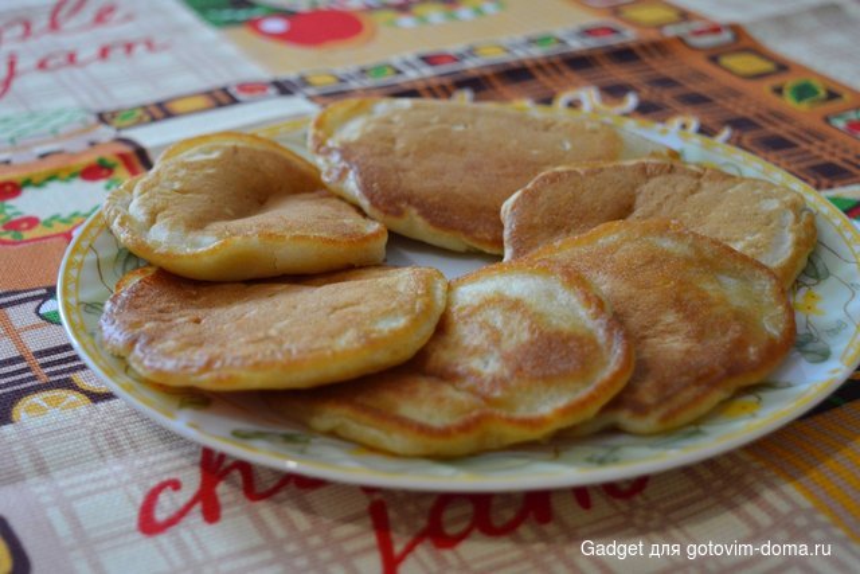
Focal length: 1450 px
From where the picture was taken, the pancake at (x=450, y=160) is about 0.50 meters away.
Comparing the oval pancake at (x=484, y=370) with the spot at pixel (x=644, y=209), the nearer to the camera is the oval pancake at (x=484, y=370).
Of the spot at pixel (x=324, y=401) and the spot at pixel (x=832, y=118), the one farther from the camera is the spot at pixel (x=832, y=118).
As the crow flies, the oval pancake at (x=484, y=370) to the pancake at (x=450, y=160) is 0.13 meters.
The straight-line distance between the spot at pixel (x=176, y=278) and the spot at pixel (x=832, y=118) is 0.31 meters.
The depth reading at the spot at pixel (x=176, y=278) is 0.44 meters.
